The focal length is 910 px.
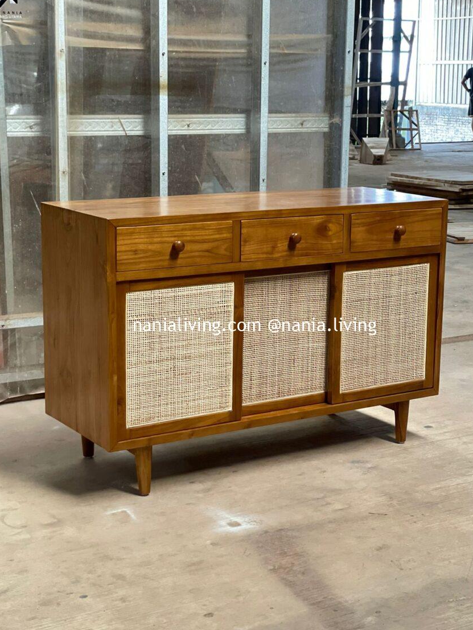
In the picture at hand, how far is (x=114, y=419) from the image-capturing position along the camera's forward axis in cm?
273

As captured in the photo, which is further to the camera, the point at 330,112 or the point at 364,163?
the point at 364,163

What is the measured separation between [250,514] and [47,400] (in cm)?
83

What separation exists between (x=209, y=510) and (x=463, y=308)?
3086mm

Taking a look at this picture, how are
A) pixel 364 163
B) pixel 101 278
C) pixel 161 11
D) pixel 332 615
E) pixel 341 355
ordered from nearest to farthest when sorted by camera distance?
pixel 332 615
pixel 101 278
pixel 341 355
pixel 161 11
pixel 364 163

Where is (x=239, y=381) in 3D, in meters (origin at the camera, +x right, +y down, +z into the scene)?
(0.01, 0.22, 2.98)

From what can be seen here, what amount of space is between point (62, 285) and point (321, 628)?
136 centimetres

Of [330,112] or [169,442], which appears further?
[330,112]

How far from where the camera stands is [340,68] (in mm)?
4115

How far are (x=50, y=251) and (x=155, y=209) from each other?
0.40m

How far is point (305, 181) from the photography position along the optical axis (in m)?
4.25

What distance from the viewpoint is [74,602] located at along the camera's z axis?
88.8 inches

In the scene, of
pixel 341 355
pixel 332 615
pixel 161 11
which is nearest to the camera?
pixel 332 615

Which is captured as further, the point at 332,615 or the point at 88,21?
the point at 88,21

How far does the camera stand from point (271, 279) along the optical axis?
2.98m

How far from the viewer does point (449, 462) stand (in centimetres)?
320

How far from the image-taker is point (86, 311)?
9.16 feet

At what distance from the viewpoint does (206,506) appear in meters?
2.82

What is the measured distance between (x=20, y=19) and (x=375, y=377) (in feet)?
6.45

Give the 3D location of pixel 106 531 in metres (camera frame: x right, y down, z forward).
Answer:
(-0.38, 0.63, 2.65)

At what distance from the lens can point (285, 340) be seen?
3063 millimetres

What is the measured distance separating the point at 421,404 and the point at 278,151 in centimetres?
130

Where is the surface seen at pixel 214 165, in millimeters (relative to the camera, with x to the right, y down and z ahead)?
(-98, -661, 4050)
